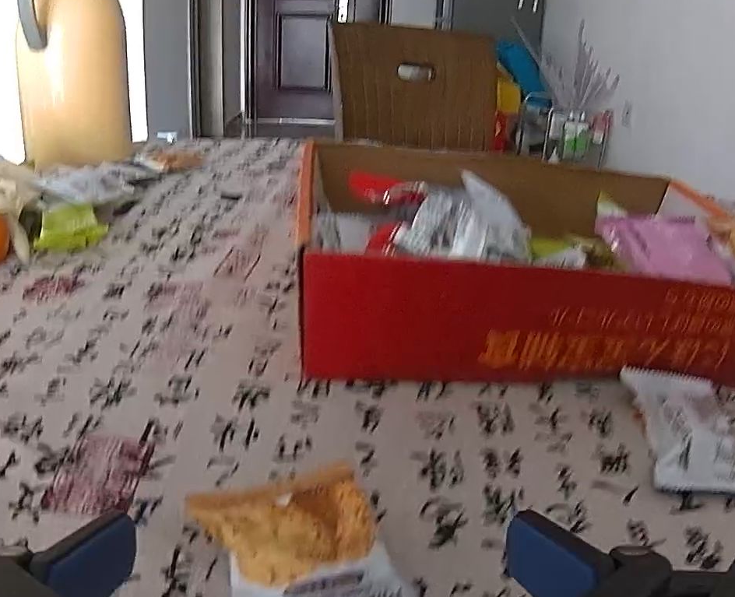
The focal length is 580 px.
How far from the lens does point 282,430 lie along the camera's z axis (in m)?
0.252

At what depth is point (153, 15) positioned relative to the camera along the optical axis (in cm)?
258.0

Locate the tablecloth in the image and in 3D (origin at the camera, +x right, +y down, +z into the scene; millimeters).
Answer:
(55, 392), at (-156, 44, 260)

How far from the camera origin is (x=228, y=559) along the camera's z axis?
18.5 cm

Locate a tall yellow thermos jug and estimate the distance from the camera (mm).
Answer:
[71,50], 557 mm

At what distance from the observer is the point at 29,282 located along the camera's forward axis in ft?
1.199

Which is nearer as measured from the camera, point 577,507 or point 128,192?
point 577,507

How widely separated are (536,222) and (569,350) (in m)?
0.234

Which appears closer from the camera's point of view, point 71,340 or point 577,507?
point 577,507

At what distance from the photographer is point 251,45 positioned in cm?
452.1

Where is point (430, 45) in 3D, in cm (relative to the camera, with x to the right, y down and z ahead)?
(15.1, -58.9, 125.9)

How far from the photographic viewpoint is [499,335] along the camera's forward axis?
0.277 meters

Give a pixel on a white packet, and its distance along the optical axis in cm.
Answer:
(690, 435), 23.5 cm

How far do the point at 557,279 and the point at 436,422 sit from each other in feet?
0.287

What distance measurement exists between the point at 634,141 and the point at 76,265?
1.972 m

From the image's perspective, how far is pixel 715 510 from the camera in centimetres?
22.1

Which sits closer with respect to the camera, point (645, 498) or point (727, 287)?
point (645, 498)

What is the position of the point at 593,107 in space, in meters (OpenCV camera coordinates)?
(0.950, -0.818, 2.232)

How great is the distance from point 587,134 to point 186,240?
196.0 cm

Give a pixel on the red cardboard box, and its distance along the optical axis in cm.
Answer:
[546, 322], 27.4 cm

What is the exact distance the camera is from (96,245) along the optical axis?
0.427 metres
